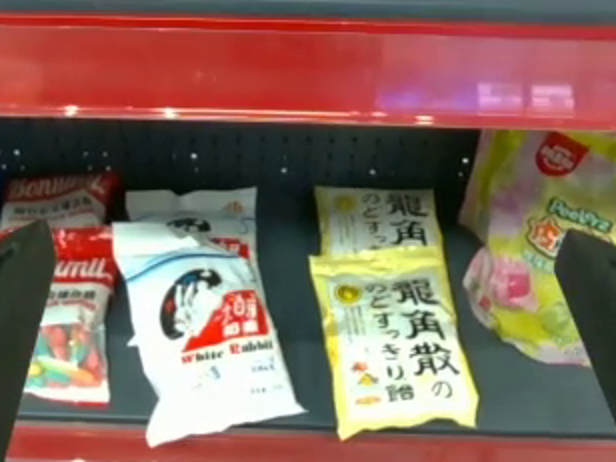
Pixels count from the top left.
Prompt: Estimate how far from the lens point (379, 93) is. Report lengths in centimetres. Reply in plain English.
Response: From the lens, point (379, 93) is about 23.0 cm away.

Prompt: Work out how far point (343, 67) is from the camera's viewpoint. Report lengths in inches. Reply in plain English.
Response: Point (343, 67) lies at roughly 8.9 in from the camera.

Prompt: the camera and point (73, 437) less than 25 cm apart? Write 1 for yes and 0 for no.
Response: 0

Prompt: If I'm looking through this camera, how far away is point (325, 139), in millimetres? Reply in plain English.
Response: The range from the camera to point (325, 139) is 586 mm.

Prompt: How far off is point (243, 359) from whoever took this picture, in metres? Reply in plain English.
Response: The distance from the camera to point (243, 359) is 0.472 m.

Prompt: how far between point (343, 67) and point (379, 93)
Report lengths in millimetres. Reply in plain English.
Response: The actual distance between point (343, 67) and point (379, 93) is close to 15 mm.

